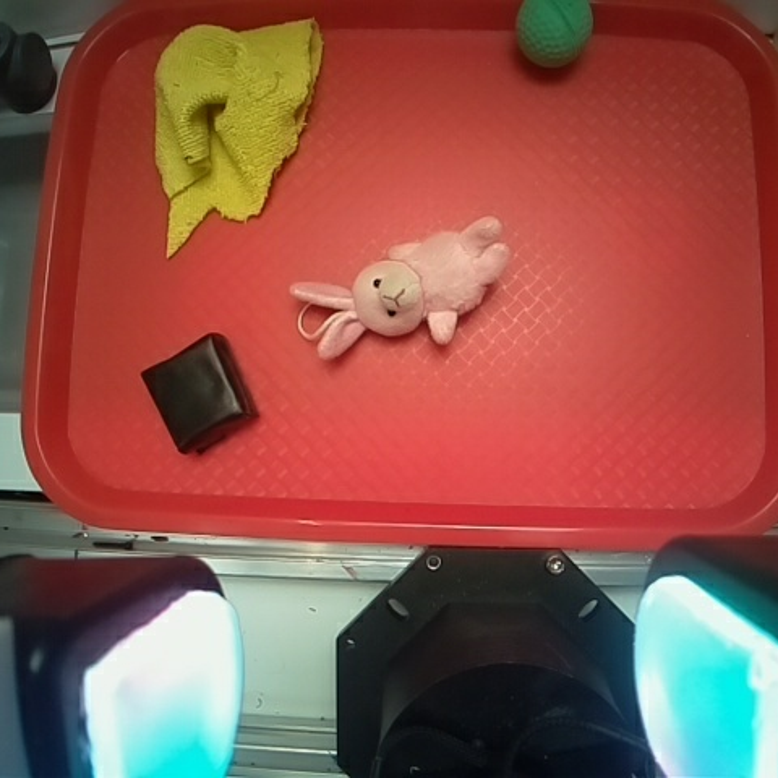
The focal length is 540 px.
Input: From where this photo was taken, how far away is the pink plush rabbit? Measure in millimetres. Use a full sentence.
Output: The estimated depth of the pink plush rabbit from the camera is 246 millimetres.
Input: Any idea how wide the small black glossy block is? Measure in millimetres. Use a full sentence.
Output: Edge to edge, the small black glossy block spans 42 millimetres.
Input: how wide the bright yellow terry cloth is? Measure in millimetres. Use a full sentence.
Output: To fit around the bright yellow terry cloth, the fingers should spread 80 millimetres.
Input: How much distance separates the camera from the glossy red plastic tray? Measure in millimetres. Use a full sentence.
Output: Measured from the camera, the glossy red plastic tray is 284 millimetres away.
